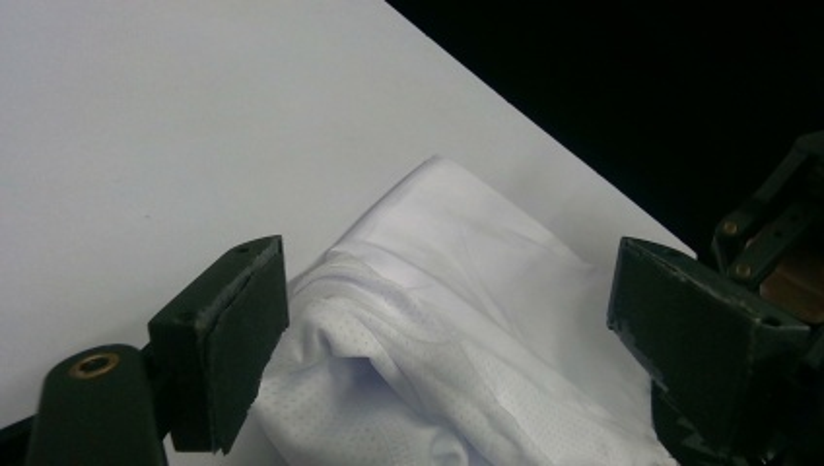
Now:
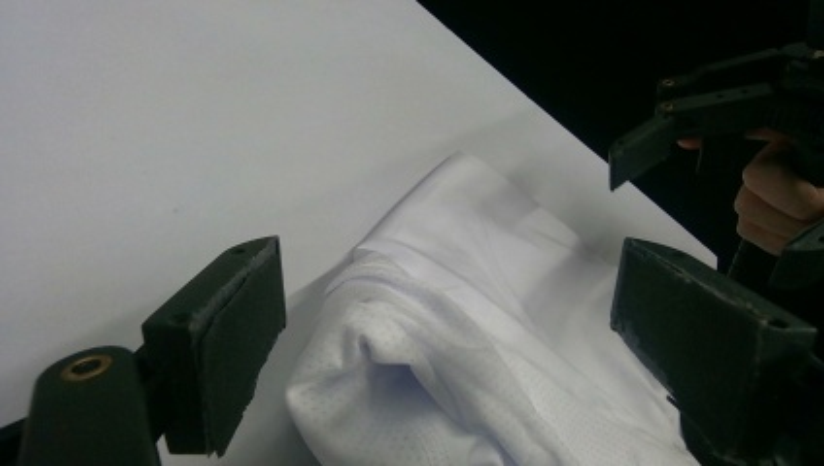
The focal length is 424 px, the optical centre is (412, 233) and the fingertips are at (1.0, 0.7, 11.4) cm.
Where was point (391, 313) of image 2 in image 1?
[351, 309]
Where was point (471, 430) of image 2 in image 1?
[433, 421]
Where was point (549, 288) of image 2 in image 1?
[523, 286]
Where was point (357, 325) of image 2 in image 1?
[316, 320]
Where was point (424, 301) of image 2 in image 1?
[389, 298]
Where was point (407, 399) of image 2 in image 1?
[370, 392]
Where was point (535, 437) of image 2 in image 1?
[496, 427]
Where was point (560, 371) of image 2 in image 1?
[530, 365]
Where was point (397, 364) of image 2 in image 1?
[356, 357]
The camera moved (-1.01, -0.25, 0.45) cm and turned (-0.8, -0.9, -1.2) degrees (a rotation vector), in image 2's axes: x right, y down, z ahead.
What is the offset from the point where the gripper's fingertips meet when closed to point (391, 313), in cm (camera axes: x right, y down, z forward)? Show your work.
In image 1: (351, 309)
Lens distortion: small
Corrected for the turn = (351, 309) rotated by (0.8, 0.9, 1.2) degrees = (356, 302)
Parallax in x = 356 - 391 = -35 px
Pixels from centre = 356 - 412 = -56 px
Depth = (focal length * move right - pixels from centre * move ahead) / parallax = (424 * (-1.01) - (-56) * 0.45) / (-35) = (-428.24 - (-25.2)) / (-35) = -403.04 / (-35) = 11.5 cm
Right of the camera = (x - centre x) * depth / focal length = (391 - 412) * 11.5 / 424 = -0.6 cm
Down from the camera = (y - centre y) * depth / focal length = (313 - 233) * 11.5 / 424 = 2.2 cm
From the fingertips = (right, down, depth) - fingertips = (-0.6, 2.2, 11.5) - (1.0, 0.7, 11.4) = (-1.6, 1.5, 0.1) cm
Between the fingers? maybe
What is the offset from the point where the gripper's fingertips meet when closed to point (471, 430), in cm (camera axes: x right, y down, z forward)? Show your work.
In image 1: (433, 421)
Lens distortion: small
Corrected for the turn = (433, 421) rotated by (0.8, 0.9, 1.2) degrees = (436, 415)
Parallax in x = 436 - 471 = -35 px
Pixels from centre = 436 - 412 = 24 px
Depth = (focal length * move right - pixels from centre * move ahead) / parallax = (424 * (-1.01) - 24 * 0.45) / (-35) = (-428.24 - 10.8) / (-35) = -439.04 / (-35) = 12.5 cm
Right of the camera = (x - centre x) * depth / focal length = (471 - 412) * 12.5 / 424 = 1.7 cm
Down from the camera = (y - centre y) * depth / focal length = (430 - 233) * 12.5 / 424 = 5.8 cm
From the fingertips = (right, down, depth) - fingertips = (1.7, 5.8, 12.5) - (1.0, 0.7, 11.4) = (0.7, 5.1, 1.1) cm
Between the fingers? no
